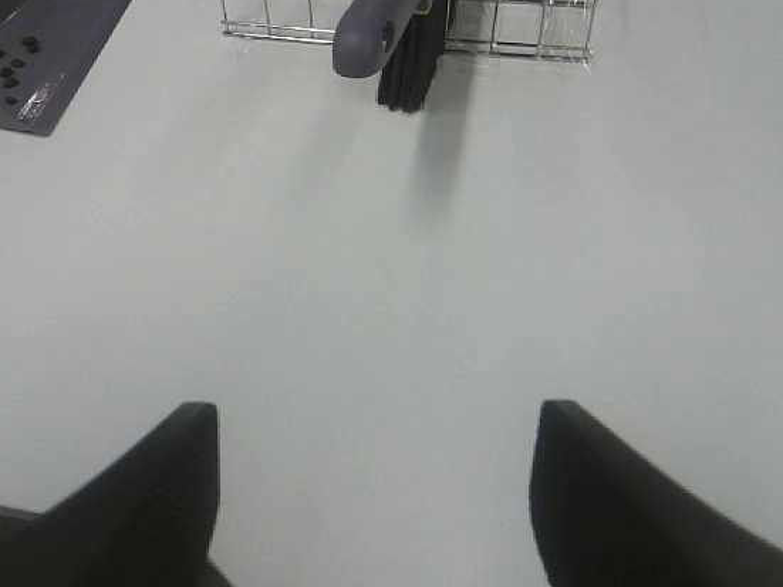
In the gripper's forward direction, the gap from the tips to the brush at column 395, row 7 measures 286 mm.
Measured sideways from the fingers, the position of the brush at column 395, row 7 is 16 mm right.
On the wrist cam picture, the brush at column 395, row 7 is away from where the fingers aim, vertically, by 66 mm up.
